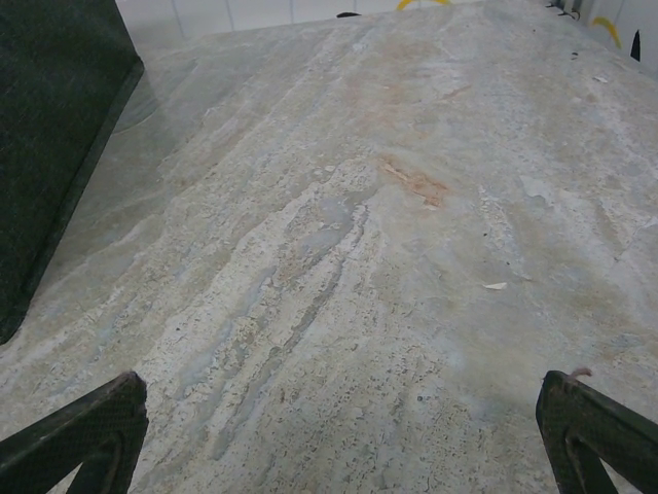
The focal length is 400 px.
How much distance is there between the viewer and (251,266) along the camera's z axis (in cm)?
18.9

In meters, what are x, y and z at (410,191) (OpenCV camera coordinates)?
(0.042, -0.030, 0.216)

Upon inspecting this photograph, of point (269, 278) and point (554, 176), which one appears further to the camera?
point (554, 176)

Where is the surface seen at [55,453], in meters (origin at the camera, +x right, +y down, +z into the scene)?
(-0.046, 0.034, 0.066)

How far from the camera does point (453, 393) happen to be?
0.138m

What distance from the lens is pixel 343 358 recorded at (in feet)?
0.495

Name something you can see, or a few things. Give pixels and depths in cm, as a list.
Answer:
- small white scrap (496, 286): 16.8 cm

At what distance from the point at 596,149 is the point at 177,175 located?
248 mm

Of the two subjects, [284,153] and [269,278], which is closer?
[269,278]

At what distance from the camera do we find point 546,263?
0.570ft

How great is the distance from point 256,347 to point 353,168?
0.123 m

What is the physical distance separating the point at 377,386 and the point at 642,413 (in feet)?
0.278

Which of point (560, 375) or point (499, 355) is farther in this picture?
point (499, 355)

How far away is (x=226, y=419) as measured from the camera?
0.139 meters

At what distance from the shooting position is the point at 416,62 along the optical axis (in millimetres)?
334

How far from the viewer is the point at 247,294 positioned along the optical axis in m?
0.177

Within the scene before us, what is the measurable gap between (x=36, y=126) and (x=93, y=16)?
0.133m

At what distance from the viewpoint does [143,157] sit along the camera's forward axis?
0.267 meters
